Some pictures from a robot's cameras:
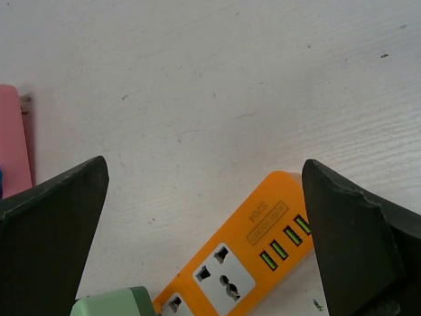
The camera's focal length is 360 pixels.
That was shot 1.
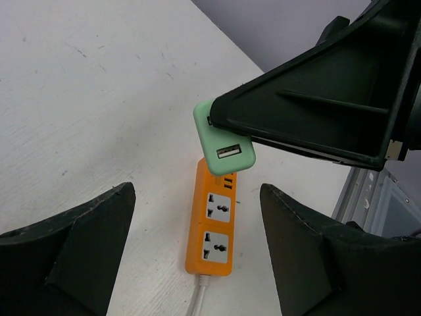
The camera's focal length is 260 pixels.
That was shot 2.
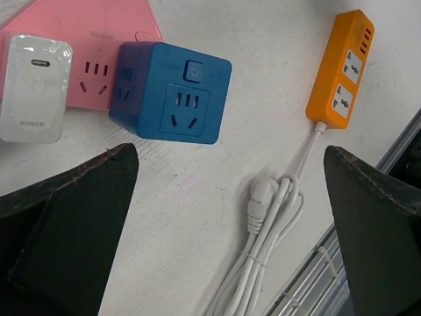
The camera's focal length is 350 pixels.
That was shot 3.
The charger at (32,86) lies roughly 109 mm from the fingertips.
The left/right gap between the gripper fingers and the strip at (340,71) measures 126 mm right.
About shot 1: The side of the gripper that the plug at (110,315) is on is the left.
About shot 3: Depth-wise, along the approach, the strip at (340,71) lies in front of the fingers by 230 mm.
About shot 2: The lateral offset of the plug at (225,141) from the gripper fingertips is 15 mm right.
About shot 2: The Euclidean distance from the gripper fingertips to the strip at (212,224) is 181 mm.
